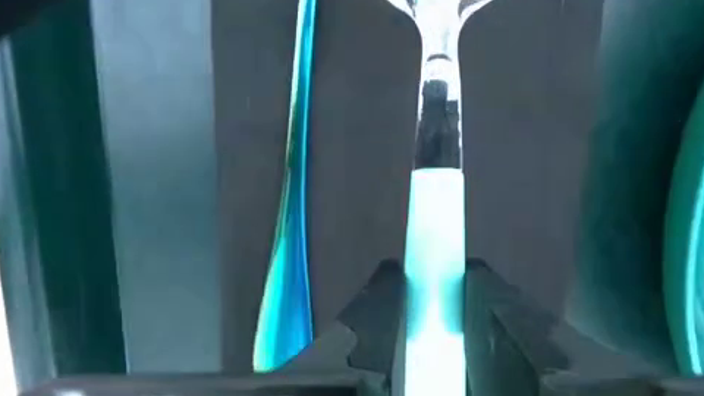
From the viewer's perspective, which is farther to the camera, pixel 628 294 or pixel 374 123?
pixel 628 294

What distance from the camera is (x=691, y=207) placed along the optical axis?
14.3cm

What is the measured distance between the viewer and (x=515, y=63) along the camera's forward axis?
15.8 cm

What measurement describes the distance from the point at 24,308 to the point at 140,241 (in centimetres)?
3.3

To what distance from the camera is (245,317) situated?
16.0cm

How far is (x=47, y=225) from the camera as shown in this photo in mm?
137

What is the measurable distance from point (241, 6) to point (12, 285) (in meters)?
0.098

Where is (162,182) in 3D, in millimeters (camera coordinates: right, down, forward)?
(-57, -5, 148)

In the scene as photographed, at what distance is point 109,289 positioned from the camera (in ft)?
0.490

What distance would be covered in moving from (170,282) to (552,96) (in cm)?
14.2

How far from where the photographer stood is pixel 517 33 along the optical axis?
0.156m

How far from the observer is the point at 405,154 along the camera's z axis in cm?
15.8

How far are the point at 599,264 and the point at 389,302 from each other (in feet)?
0.445

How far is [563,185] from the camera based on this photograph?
0.171 meters

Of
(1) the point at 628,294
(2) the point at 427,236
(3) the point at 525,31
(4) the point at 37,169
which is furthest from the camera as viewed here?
(1) the point at 628,294

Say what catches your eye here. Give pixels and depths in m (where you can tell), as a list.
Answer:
- black napkin (539, 123): 0.164 m
- spoon (433, 94)

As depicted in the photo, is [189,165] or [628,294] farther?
[628,294]

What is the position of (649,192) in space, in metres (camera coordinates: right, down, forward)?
(0.117, -0.002, 0.177)
